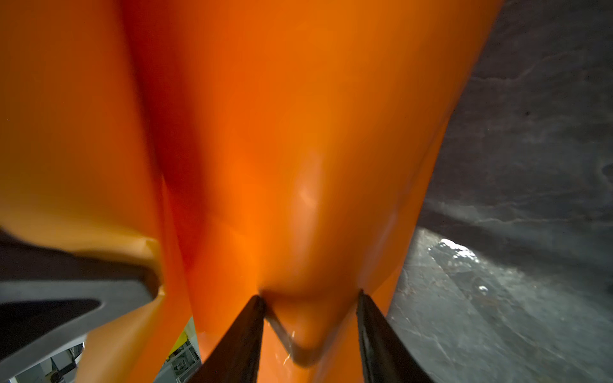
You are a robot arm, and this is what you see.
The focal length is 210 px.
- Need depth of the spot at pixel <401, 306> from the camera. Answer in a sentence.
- From where the picture was taken, the spot at pixel <401, 306> is about 136 mm away.
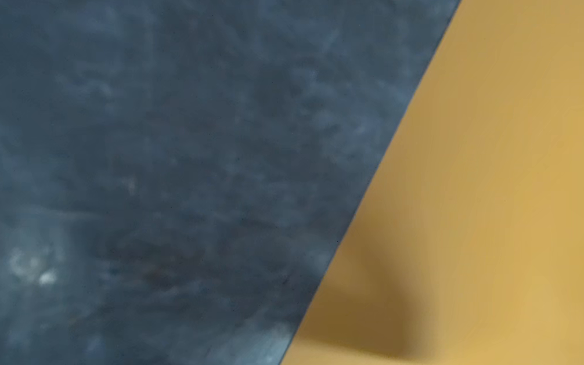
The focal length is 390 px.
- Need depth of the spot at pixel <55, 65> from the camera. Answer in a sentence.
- From where the picture was taken, the spot at pixel <55, 65> is about 67 mm away.
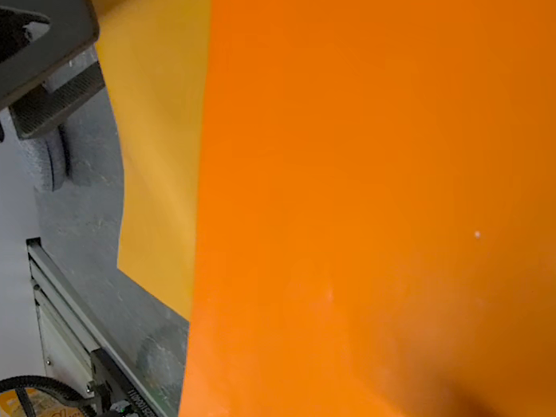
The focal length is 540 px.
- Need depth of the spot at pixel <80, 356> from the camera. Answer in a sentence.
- From where the picture was taken, the spot at pixel <80, 356> is about 622 mm away.
